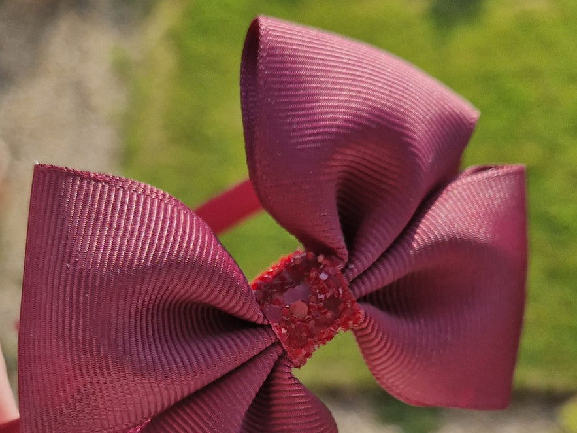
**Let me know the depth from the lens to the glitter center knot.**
approximately 17.1 cm

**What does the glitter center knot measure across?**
approximately 1.2 cm

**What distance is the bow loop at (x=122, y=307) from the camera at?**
approximately 16.1 cm

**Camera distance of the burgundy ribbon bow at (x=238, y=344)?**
approximately 17.0 cm

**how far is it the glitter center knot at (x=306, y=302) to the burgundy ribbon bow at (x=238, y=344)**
approximately 1.1 cm

